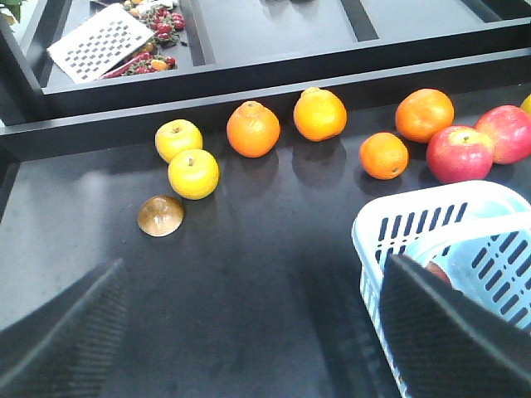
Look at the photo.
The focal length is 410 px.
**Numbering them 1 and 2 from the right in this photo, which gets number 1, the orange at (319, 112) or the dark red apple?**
the dark red apple

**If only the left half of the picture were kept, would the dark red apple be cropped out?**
yes

